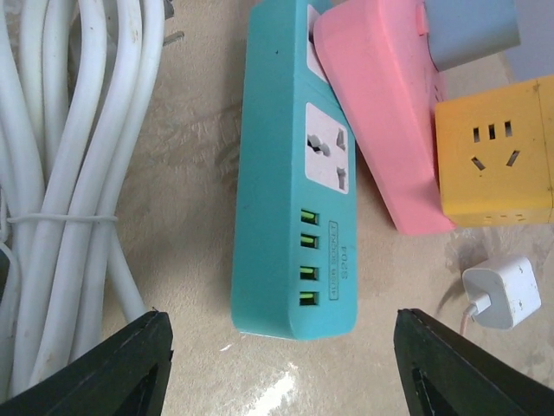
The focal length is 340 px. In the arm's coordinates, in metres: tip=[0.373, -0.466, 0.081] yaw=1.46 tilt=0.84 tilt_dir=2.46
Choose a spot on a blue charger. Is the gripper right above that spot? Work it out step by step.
Blue charger: pixel (295, 269)
Going straight down, the gripper lands at: (210, 316)
Gap right in the picture ≈ 0.016 m
Gap up in the picture ≈ 0.018 m
Picture right, in the arm's axes = (cos(yaw), sin(yaw)) = (cos(1.46), sin(1.46)) = (0.111, 0.994)
Picture up, in the arm's axes = (-sin(yaw), cos(yaw)) = (-0.994, 0.111)
Move = gap right * picture right + gap up * picture up = 0.016 * (0.111, 0.994) + 0.018 * (-0.994, 0.111) = (-0.016, 0.018) m
New position = tip + move = (0.373, -0.466) + (-0.016, 0.018) = (0.357, -0.448) m
Length of the move = sqrt((-0.016)^2 + 0.018^2) = 0.024 m
Lined up (within 0.02 m)? 0.024 >= 0.02, so no
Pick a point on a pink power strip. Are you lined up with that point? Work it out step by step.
Pink power strip: pixel (372, 47)
Going straight down, the gripper lands at: (210, 316)
Gap right in the picture ≈ 0.042 m
Gap up in the picture ≈ 0.106 m
Picture right, in the arm's axes = (cos(yaw), sin(yaw)) = (cos(1.46), sin(1.46)) = (0.111, 0.994)
Picture up, in the arm's axes = (-sin(yaw), cos(yaw)) = (-0.994, 0.111)
Move = gap right * picture right + gap up * picture up = 0.042 * (0.111, 0.994) + 0.106 * (-0.994, 0.111) = (-0.101, 0.054) m
New position = tip + move = (0.373, -0.466) + (-0.101, 0.054) = (0.272, -0.412) m
Length of the move = sqrt((-0.101)^2 + 0.054^2) = 0.115 m
Lined up (within 0.02 m)? 0.115 >= 0.02, so no
